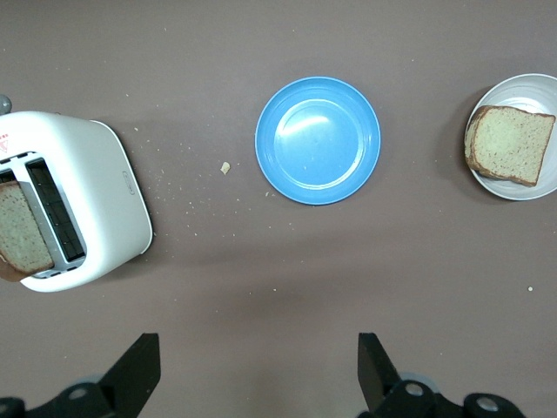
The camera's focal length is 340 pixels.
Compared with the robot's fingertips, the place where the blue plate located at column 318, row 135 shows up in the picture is higher.
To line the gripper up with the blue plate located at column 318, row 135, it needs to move 69 millimeters right.
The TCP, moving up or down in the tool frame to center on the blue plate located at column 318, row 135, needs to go 153 millimeters up.
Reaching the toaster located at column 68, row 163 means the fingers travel 246 millimeters left, 100 millimeters up and 247 millimeters forward.
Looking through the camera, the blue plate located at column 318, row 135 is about 542 millimeters away.
